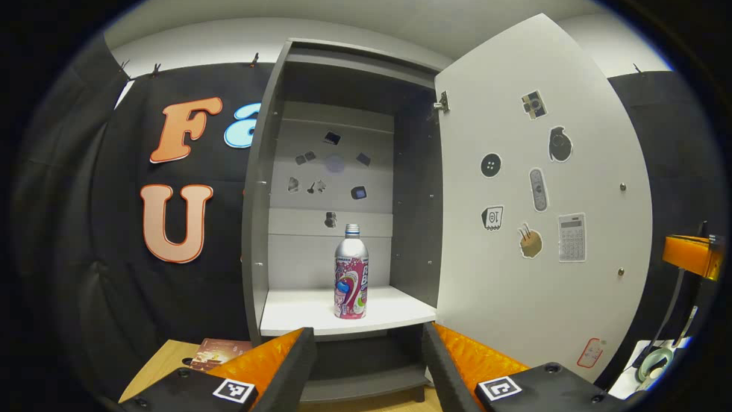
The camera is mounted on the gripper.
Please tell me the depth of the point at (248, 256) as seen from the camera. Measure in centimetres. 33.9 cm
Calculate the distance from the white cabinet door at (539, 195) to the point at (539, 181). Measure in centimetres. 2.2 cm
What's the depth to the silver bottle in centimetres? 43.2 cm
